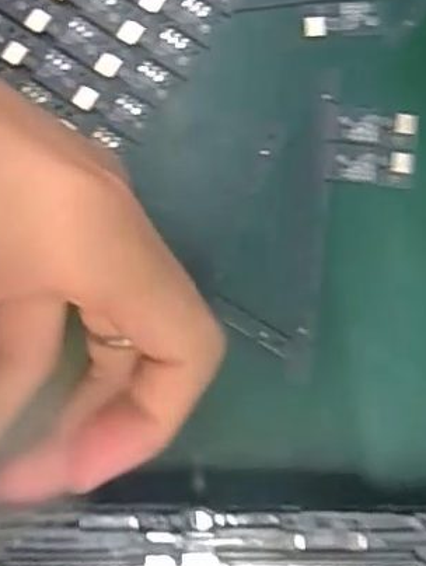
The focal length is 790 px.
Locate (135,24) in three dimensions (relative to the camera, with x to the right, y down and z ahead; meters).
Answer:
(-0.024, -0.079, 0.234)

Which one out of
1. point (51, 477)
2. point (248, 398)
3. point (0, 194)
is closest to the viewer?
point (0, 194)

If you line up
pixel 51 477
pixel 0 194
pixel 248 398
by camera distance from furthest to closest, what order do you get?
1. pixel 248 398
2. pixel 51 477
3. pixel 0 194

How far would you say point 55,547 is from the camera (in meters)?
0.200

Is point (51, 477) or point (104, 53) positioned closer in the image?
point (51, 477)

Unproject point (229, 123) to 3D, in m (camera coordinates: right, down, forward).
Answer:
(0.005, -0.048, 0.234)

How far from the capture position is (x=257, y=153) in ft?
0.767

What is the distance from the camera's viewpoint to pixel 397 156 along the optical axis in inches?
9.20

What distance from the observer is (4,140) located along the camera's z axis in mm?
164

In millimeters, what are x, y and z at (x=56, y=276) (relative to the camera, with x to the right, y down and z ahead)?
(-34, -2, 176)

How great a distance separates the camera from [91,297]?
17.9 cm

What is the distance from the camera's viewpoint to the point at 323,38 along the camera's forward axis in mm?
237

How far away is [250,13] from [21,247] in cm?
11.3

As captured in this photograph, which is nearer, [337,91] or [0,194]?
[0,194]

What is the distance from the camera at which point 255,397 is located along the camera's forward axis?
0.743 feet

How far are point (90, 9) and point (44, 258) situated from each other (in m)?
0.098

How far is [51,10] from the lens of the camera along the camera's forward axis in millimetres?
234

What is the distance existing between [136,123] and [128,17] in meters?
0.033

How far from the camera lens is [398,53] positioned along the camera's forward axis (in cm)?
23.7

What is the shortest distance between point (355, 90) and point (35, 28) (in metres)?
0.099

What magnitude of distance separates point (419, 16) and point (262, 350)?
11.5 centimetres

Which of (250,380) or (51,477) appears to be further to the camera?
(250,380)

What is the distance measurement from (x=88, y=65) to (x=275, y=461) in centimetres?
12.8
